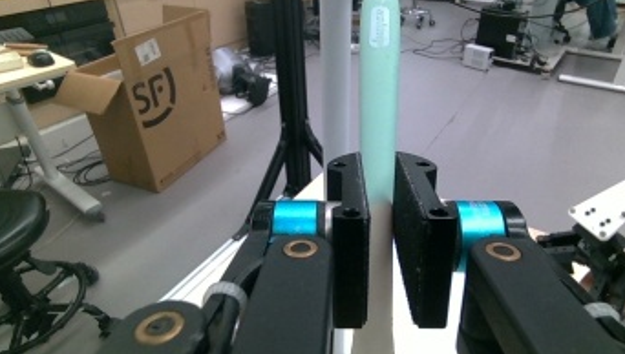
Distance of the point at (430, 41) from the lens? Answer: Roughly 3.45 m
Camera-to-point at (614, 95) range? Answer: Roughly 2.43 m
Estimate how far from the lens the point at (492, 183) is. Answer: Roughly 1.73 m
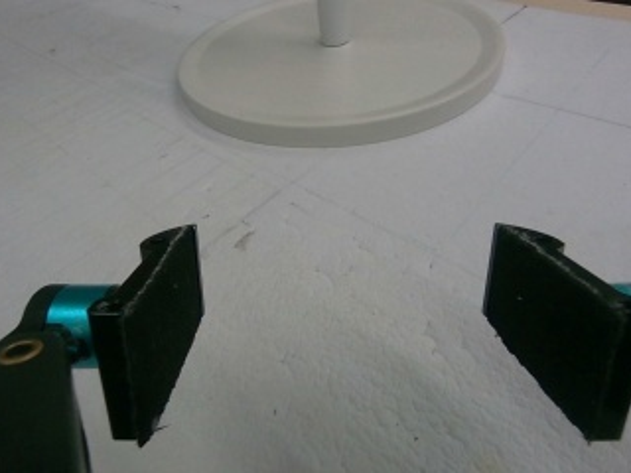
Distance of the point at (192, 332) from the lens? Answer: Roughly 0.09 m
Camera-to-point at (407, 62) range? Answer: Roughly 0.25 m
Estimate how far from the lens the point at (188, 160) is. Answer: Roughly 0.22 m
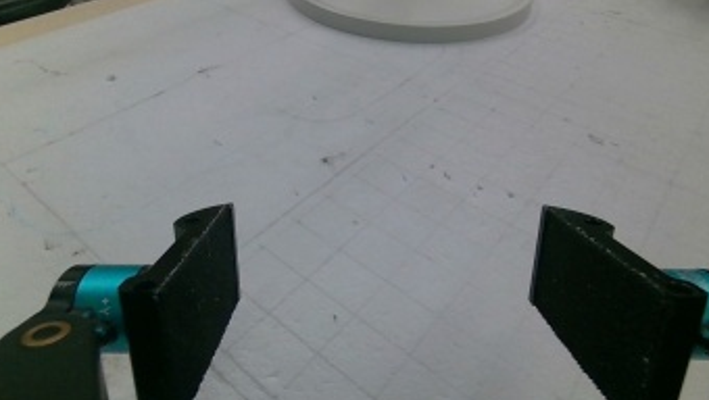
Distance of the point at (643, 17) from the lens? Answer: Roughly 0.38 m
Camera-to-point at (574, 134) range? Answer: Roughly 0.25 m
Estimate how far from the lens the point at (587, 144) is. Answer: Roughly 0.24 m
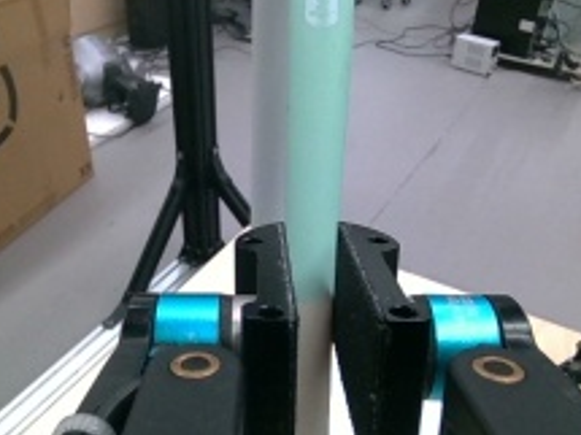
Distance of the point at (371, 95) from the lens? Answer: Roughly 2.72 m
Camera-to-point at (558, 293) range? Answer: Roughly 1.63 m
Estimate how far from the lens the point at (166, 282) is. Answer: Roughly 1.58 m
